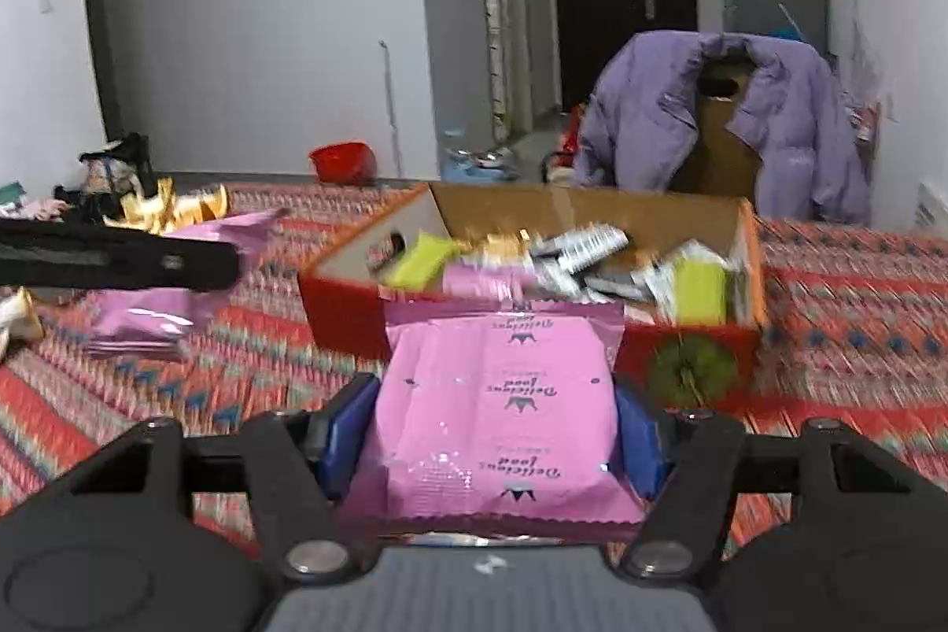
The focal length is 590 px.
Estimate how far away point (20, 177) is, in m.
2.013
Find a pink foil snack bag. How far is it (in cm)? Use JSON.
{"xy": [497, 415], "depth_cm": 11.7}
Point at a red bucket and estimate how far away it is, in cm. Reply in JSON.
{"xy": [340, 164], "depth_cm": 303.0}
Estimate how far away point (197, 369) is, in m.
0.426
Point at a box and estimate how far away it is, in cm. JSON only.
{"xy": [340, 291], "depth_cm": 40.9}
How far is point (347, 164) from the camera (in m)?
3.031
